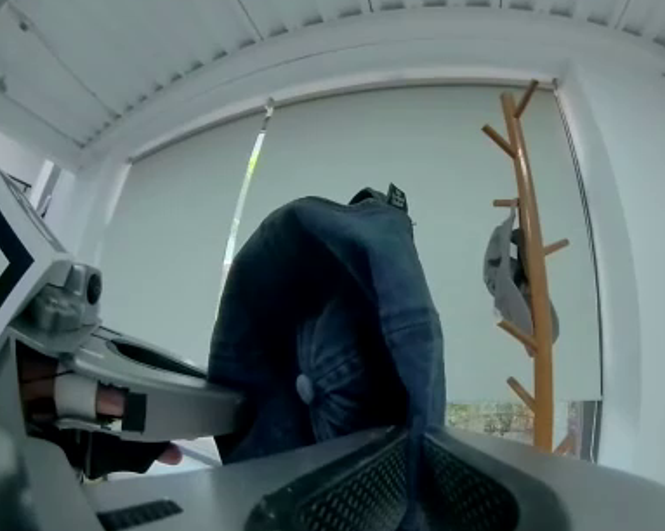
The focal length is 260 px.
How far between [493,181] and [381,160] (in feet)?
1.816

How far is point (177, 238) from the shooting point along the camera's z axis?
172.3 cm

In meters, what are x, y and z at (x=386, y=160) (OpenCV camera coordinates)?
(0.245, -0.524, 1.258)

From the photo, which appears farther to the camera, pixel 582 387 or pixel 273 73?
pixel 273 73

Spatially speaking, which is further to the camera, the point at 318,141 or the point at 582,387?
the point at 318,141

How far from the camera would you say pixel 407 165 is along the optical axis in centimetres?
120.3

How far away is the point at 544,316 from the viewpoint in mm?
333

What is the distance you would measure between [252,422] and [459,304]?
926 millimetres

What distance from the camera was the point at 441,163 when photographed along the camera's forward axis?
1.140 meters

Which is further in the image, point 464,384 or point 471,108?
point 471,108

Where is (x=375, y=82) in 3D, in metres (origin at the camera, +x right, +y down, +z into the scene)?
(0.200, -1.114, 1.450)

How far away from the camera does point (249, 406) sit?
0.508 ft

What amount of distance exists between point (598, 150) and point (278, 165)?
1.617m

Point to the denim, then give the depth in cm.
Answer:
(330, 330), 13.1 cm

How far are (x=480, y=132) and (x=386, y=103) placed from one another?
56.8 centimetres

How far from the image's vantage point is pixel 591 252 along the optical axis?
29.74 inches

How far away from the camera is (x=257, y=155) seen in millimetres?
1638

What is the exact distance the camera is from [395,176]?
3.965 feet
